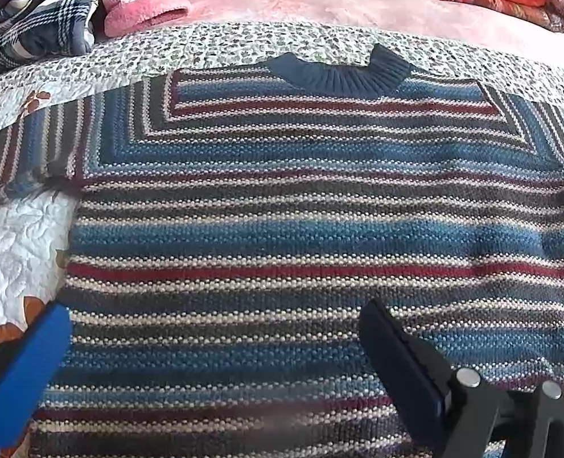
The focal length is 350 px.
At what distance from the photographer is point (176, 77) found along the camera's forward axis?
383mm

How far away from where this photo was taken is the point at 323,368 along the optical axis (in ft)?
0.708

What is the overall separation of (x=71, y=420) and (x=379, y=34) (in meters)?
0.626

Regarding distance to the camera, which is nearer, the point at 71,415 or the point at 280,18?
the point at 71,415

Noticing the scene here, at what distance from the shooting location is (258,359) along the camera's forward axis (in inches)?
8.61

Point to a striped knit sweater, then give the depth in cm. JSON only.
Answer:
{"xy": [322, 245], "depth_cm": 26.9}

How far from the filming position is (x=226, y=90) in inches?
14.74

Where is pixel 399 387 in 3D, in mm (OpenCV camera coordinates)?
(36, 45, 90)

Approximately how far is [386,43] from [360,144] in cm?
26.6

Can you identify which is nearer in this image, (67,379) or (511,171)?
(67,379)

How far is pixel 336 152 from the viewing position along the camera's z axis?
0.326m

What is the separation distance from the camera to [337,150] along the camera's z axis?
12.88 inches

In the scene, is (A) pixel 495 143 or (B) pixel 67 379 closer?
(B) pixel 67 379

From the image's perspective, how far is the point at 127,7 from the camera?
17.46 inches

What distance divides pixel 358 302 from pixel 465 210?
0.144 metres

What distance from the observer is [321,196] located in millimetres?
291

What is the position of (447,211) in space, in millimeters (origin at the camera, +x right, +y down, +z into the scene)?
(151, -13, 291)

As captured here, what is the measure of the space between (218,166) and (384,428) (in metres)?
0.254
